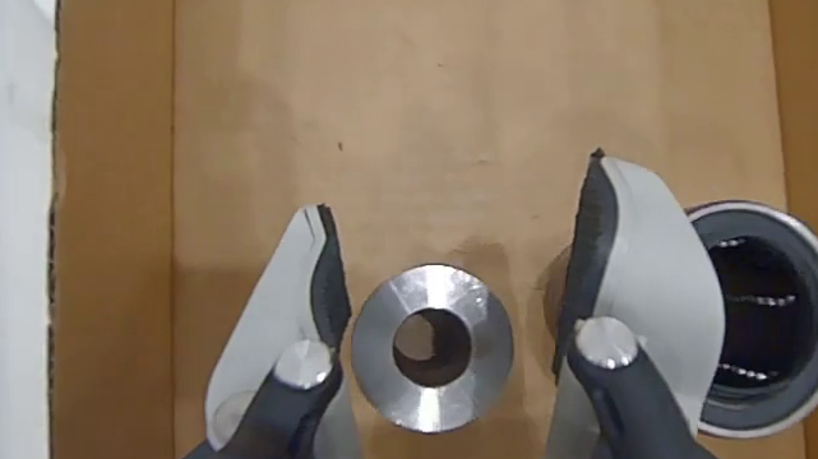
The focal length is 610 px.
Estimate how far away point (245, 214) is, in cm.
18.7
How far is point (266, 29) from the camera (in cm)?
19.3
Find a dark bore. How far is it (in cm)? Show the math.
Position in the image: (770, 321)
Endpoints: (762, 240), (768, 387)
Span in the image = √((768 − 762)² + (387 − 240)²) = 147 px
True span ≈ 3.3 cm
Distance = focal length × true span / span in the image = 610 × 3.3 / 147 = 13.7 cm
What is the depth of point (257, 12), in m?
0.193
